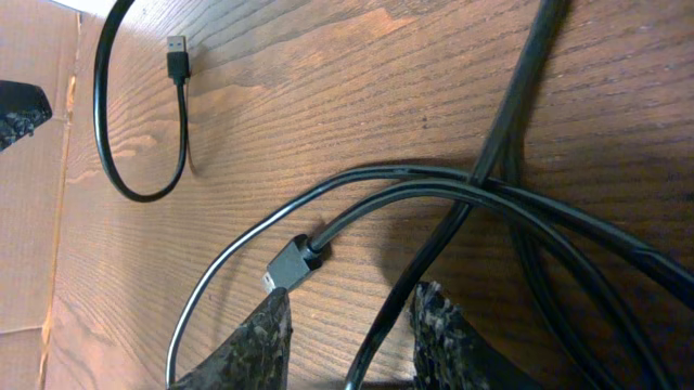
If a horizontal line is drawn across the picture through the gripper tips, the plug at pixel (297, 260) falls above it.
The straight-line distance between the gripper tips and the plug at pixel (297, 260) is 4.1cm.
